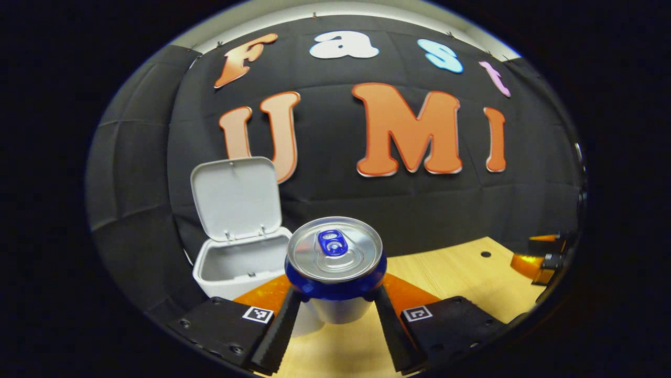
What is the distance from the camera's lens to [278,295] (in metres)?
0.090

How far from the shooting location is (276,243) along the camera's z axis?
363mm

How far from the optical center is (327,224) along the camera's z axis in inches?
4.27

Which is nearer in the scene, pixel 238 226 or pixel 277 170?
pixel 238 226

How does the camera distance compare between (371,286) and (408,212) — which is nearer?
(371,286)

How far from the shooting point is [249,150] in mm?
465

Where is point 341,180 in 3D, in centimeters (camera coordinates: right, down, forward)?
(1.9, -3.4, 48.1)

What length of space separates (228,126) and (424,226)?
0.786 meters

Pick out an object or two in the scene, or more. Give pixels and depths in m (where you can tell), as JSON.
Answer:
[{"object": "upright pop can", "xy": [335, 268], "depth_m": 0.085}, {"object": "white desktop bin", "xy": [239, 271]}]

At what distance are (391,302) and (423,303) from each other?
0.82 inches

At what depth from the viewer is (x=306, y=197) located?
50.7cm

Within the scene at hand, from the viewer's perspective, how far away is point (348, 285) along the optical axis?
82 millimetres

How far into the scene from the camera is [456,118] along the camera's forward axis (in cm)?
38.7

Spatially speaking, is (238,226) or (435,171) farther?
(435,171)

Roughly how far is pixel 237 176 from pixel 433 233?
0.666 meters

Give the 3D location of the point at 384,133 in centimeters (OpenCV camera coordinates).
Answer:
(13.3, -17.5, 41.0)

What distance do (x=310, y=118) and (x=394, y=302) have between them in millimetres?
472

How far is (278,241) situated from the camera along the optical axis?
36.3 centimetres
